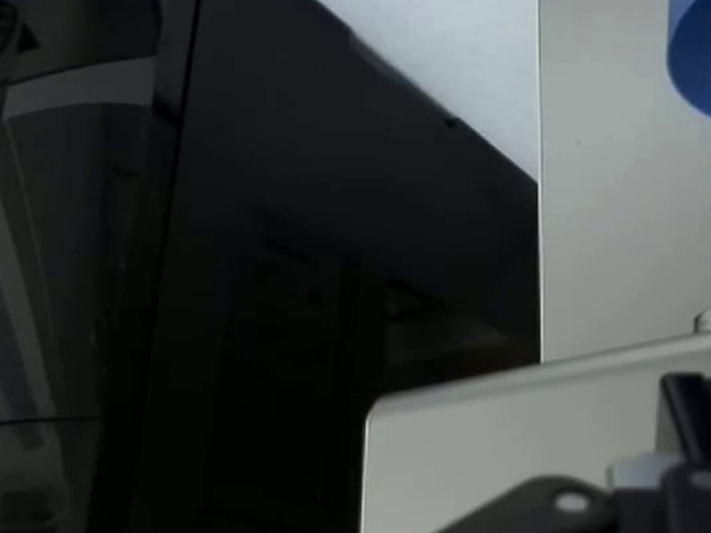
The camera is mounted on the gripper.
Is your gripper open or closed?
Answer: Can't tell from this view
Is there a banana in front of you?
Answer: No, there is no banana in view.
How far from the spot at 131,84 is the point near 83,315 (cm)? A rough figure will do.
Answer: 10 cm
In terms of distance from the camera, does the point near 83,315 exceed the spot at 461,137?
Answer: no
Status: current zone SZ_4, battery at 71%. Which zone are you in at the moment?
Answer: Zone SZ_4
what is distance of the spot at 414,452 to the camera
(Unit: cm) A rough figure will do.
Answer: 23 cm
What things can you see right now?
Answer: I see a glossy black panel, pale grey and silvery surfaces, part of something blue and rounded, and dark gripper parts.
